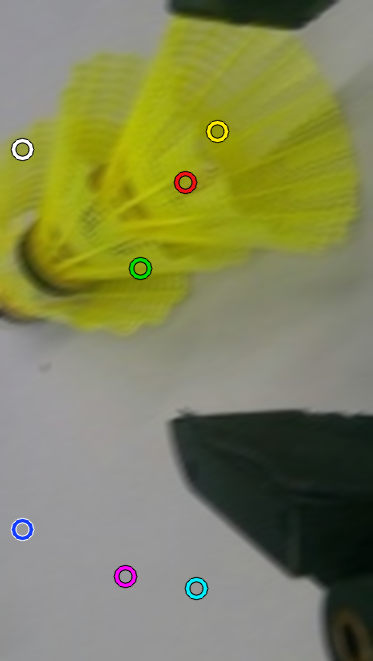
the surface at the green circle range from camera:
0.17m
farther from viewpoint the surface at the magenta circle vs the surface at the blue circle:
the surface at the blue circle
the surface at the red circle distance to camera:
0.14m
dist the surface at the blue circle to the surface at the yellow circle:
0.15m
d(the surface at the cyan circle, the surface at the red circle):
0.11m
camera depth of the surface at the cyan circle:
0.18m
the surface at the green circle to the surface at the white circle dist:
0.05m
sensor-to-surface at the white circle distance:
0.18m
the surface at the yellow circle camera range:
0.17m
